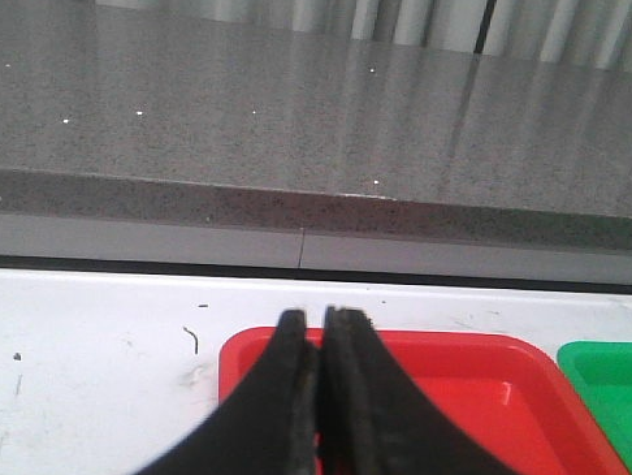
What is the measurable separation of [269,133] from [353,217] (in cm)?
15.4

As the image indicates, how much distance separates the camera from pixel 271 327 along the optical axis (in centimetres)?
49.8

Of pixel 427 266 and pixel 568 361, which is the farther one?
pixel 427 266

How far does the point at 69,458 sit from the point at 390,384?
1.229ft

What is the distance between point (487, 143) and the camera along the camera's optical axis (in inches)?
29.57

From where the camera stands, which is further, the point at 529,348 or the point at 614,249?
the point at 614,249

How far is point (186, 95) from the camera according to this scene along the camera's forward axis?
740 millimetres

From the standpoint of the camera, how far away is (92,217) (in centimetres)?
55.7

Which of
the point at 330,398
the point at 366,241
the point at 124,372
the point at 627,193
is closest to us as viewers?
the point at 330,398

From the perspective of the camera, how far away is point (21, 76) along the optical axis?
2.344 ft

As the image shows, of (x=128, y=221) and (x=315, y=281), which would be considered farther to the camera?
(x=315, y=281)

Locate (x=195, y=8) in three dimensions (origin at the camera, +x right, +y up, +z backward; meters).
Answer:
(-0.211, 0.403, -1.113)

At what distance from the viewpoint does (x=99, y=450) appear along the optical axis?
16.40 inches

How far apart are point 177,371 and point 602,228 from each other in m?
0.423

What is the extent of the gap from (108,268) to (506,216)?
14.73 inches

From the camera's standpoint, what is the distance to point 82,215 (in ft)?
1.817

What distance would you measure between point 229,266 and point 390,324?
0.549 feet

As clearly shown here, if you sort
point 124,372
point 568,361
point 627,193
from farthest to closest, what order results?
point 627,193 > point 568,361 > point 124,372

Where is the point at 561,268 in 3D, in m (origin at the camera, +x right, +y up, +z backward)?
(0.253, -0.032, -0.659)

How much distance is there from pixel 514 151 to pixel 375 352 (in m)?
0.683

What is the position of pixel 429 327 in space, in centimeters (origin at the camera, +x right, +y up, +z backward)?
(10.3, -8.1, -58.1)

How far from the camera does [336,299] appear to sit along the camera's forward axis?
597 mm

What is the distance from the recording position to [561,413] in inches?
18.41
